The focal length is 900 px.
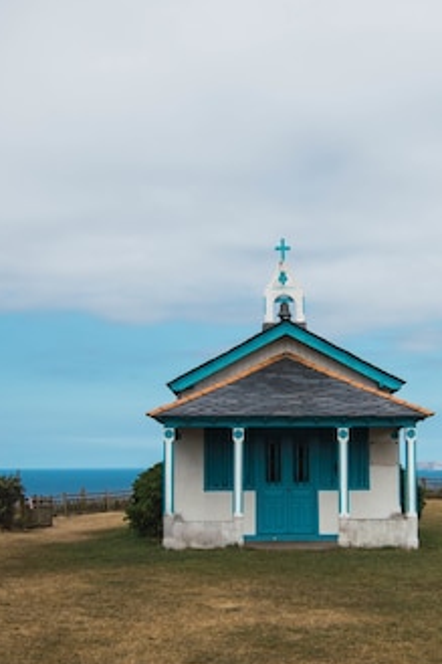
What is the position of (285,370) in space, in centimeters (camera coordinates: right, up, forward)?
(170, -103, 2353)

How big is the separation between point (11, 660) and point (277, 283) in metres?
17.1

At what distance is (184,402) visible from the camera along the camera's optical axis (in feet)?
71.1

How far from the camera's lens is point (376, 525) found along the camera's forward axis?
67.4ft

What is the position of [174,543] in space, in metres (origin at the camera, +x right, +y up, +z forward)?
(-1.07, -4.95, 20.82)

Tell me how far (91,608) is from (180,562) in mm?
5108

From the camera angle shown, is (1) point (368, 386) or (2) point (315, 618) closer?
(2) point (315, 618)

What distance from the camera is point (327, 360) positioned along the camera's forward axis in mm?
24350

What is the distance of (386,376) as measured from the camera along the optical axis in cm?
2426

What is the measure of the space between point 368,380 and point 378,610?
466 inches

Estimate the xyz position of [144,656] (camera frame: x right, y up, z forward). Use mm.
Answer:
(-899, -3824, 10461)

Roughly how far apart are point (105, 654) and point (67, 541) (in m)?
14.7

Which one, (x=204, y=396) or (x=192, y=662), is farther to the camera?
(x=204, y=396)

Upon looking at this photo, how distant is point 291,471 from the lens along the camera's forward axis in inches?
867

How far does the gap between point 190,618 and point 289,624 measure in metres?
1.47

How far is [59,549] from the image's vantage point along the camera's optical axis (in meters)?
22.4

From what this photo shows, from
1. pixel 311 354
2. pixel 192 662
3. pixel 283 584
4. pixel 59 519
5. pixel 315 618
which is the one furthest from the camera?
pixel 59 519

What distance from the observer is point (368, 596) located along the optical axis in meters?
14.4

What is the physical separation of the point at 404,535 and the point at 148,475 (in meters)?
8.54

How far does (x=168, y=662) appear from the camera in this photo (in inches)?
400

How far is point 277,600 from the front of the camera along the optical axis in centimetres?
1412

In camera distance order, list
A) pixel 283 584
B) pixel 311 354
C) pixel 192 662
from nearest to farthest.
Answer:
1. pixel 192 662
2. pixel 283 584
3. pixel 311 354

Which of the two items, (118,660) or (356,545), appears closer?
(118,660)
